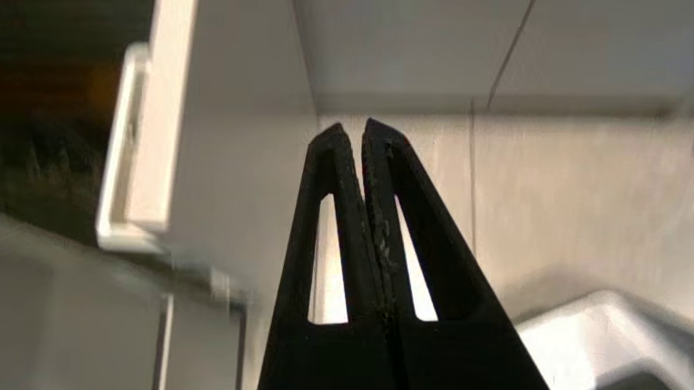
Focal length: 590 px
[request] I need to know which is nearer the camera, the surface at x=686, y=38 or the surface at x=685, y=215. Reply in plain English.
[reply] Of the surface at x=685, y=215 and the surface at x=686, y=38, the one nearer the lens is the surface at x=686, y=38.
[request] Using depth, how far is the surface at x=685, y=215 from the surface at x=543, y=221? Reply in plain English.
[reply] The estimated distance from the surface at x=543, y=221 to the surface at x=685, y=215 is 23.0 cm.
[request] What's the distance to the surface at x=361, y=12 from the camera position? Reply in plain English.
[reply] The surface at x=361, y=12 appears at a camera distance of 76.6 cm.
